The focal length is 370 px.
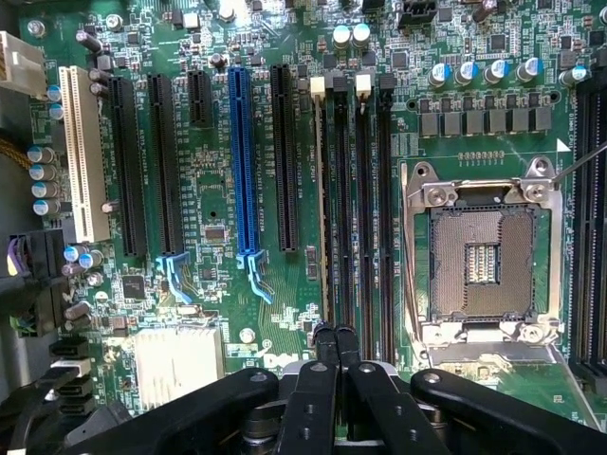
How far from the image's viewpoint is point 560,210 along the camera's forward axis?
0.179 meters

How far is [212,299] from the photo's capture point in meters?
0.199

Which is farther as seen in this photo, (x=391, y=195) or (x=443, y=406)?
(x=391, y=195)

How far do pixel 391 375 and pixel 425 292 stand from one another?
0.086 metres

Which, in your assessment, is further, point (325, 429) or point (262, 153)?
point (262, 153)

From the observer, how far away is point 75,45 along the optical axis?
19.0cm

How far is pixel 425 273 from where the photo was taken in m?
0.187

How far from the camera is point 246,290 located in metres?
0.197

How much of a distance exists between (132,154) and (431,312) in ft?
0.565

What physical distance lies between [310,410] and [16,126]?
0.209 m

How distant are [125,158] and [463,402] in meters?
0.180

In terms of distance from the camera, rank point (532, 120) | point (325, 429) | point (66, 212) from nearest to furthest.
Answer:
point (325, 429)
point (532, 120)
point (66, 212)

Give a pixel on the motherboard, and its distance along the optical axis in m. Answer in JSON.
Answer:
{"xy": [237, 322], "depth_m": 0.200}

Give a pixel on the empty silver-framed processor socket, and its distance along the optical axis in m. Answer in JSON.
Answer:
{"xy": [482, 255], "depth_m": 0.184}

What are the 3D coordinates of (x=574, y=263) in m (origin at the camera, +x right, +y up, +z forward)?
(0.134, -0.016, 0.182)

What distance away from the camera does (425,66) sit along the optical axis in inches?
7.03

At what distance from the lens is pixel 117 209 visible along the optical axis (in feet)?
0.628

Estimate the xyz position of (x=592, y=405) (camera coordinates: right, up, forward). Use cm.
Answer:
(14.8, -8.9, 18.9)

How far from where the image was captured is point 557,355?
0.572ft
